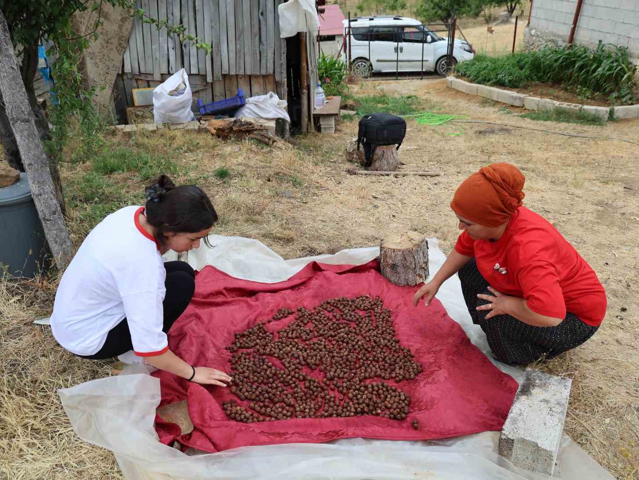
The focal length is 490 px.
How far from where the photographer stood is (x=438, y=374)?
2.85 metres

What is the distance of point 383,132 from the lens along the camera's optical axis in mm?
6399

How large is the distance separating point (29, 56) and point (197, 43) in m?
1.31

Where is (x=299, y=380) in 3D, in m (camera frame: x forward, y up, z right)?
(2.94, -0.83, -0.12)

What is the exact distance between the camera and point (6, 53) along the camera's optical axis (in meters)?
3.01

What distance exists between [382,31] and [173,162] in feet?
33.2

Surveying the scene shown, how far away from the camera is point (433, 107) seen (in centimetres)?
1048

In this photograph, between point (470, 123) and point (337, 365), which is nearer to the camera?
point (337, 365)

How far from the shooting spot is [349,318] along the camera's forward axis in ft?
11.3

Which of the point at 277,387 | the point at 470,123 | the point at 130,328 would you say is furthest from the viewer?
the point at 470,123

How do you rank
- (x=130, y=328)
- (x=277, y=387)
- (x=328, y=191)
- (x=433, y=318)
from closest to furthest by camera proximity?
1. (x=130, y=328)
2. (x=277, y=387)
3. (x=433, y=318)
4. (x=328, y=191)

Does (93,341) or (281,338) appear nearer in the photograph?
(93,341)

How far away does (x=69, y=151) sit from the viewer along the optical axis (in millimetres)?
6327

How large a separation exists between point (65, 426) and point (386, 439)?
64.1 inches

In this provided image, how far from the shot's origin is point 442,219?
5169 millimetres

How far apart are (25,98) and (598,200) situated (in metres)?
5.60

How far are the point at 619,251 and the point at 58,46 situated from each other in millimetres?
4904

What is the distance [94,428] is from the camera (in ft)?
7.81

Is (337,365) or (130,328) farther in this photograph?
(337,365)

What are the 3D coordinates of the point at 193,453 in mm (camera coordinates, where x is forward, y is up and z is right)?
(2418, -1034, -612)

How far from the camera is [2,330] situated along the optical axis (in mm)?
3115

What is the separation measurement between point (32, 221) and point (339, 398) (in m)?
2.41

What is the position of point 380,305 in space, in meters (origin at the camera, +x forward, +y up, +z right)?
(3.60, -0.48, 0.45)
